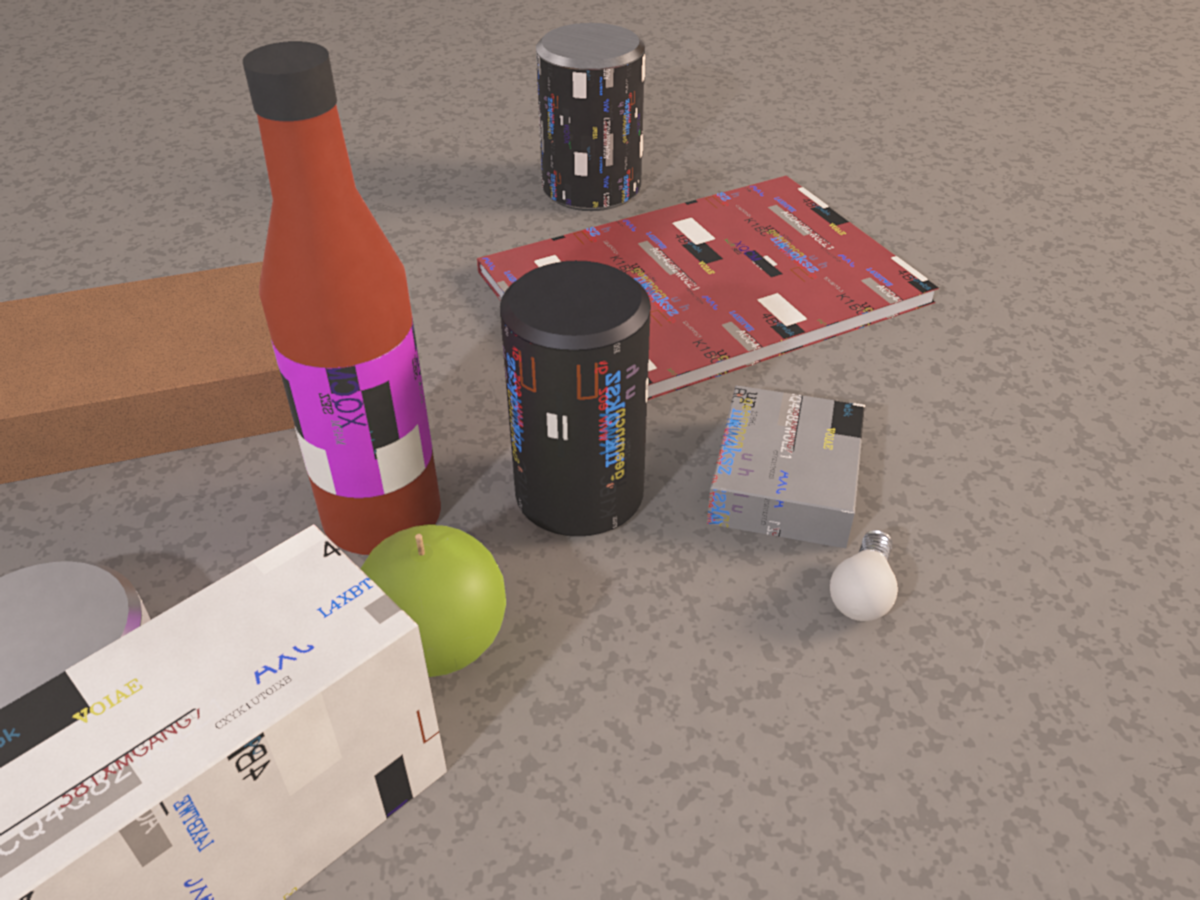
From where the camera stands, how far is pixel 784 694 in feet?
1.44

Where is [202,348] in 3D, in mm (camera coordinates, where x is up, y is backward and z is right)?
(55, -549, -214)

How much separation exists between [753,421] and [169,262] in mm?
419

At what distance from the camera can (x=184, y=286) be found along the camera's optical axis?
59.4cm

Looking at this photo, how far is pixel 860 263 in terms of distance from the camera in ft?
2.19

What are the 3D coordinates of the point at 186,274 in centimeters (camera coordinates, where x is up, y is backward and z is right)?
(10.3, -60.3, -24.4)

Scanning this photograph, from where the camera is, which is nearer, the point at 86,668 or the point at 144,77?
the point at 86,668

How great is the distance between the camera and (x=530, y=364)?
436 mm

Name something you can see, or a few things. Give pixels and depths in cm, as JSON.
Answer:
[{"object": "can", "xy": [591, 115], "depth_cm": 68.7}, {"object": "book", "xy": [736, 277], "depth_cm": 65.4}]

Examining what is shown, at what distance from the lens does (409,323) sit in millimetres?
436

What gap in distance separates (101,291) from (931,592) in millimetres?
483

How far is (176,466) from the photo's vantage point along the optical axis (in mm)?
543

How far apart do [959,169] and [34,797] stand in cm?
72.9

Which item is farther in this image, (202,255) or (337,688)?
(202,255)

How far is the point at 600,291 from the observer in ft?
1.47

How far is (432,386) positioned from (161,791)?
12.75 inches

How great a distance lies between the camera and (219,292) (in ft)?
1.93

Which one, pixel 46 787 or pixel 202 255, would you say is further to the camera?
pixel 202 255
